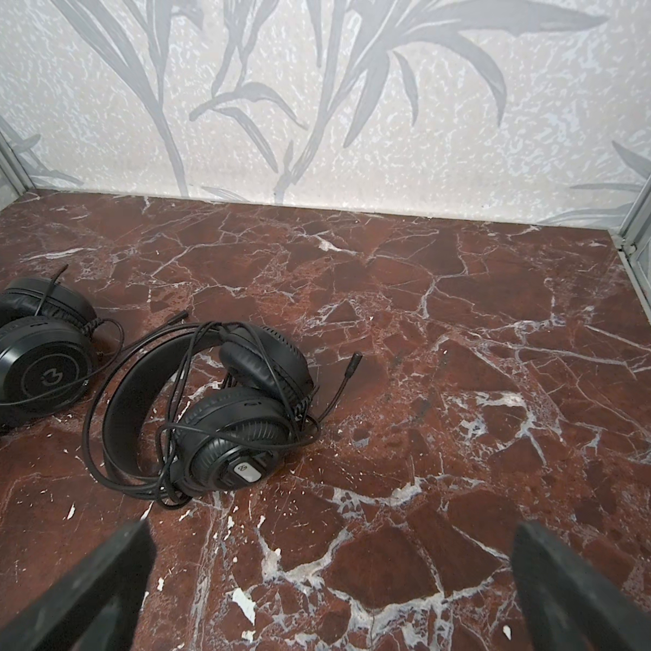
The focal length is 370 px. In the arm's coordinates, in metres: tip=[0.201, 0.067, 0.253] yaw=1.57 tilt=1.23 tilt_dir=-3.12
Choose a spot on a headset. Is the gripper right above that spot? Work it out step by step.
Headset: pixel (226, 441)
Going straight down, the gripper lands at: (347, 644)
Offset right in the picture ≈ -0.087 m
Offset up in the picture ≈ 0.111 m
Picture right, in the arm's axes = (cos(yaw), sin(yaw)) = (cos(1.57), sin(1.57)) = (0.001, 1.000)
Picture up, in the arm's axes = (-sin(yaw), cos(yaw)) = (-1.000, 0.001)
Move = offset right × picture right + offset up × picture up = -0.087 × (0.001, 1.000) + 0.111 × (-1.000, 0.001) = (-0.111, -0.087) m
Target = tip + move = (0.201, 0.067) + (-0.111, -0.087) = (0.090, -0.020) m
Distance to move = √((-0.111)² + (-0.087)²) = 0.141 m
Lined up (within 0.02 m)? 0.141 ≥ 0.02, so no
